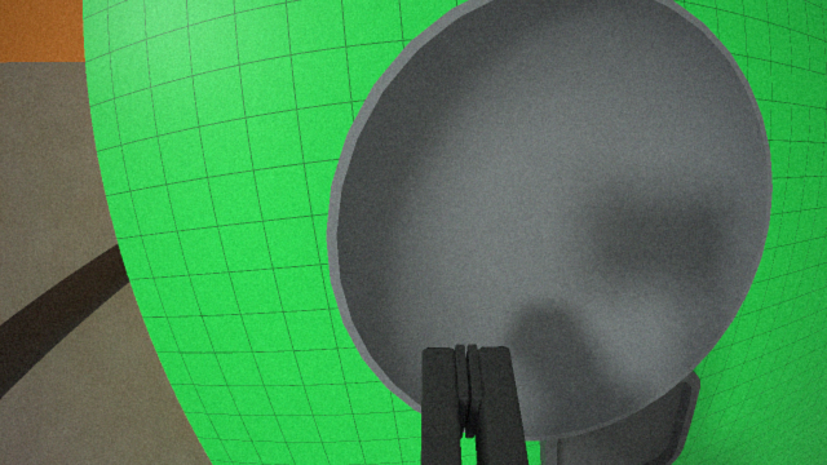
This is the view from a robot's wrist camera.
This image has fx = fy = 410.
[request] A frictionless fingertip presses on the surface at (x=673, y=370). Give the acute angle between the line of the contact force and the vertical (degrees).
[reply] 69°
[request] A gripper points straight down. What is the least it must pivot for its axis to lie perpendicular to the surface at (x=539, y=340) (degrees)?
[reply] 27°
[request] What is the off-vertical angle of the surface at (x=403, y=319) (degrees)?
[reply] 45°
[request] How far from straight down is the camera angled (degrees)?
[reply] 19°
